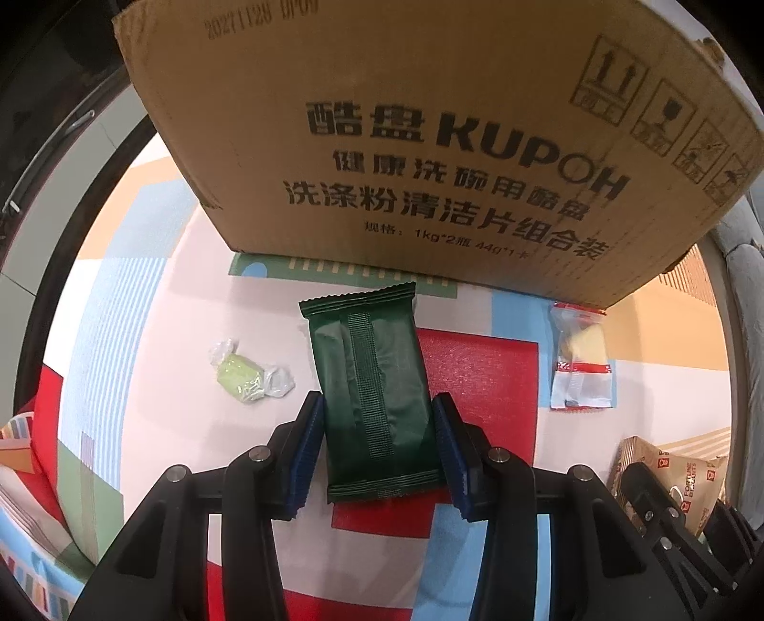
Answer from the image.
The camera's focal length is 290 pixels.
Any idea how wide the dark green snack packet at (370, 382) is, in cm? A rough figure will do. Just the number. 4
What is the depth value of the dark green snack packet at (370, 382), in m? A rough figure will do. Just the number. 0.12
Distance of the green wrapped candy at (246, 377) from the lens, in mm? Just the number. 132
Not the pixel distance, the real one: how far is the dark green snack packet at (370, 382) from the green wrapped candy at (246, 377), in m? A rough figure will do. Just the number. 0.06
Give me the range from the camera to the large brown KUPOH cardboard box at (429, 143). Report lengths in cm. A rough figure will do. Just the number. 7
